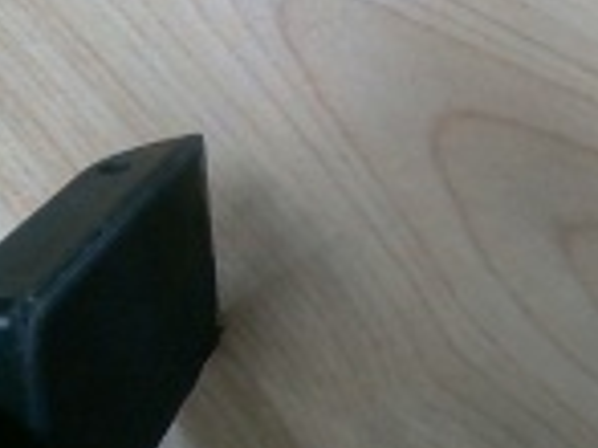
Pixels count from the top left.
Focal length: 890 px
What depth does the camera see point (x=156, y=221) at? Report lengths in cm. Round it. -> 8 centimeters
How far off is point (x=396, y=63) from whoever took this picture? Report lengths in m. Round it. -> 0.12 meters
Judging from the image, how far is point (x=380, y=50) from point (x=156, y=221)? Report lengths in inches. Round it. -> 2 inches
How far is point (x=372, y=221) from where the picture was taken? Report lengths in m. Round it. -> 0.11 meters
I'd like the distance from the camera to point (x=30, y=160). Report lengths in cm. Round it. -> 12 centimeters
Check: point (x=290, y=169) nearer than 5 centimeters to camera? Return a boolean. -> False
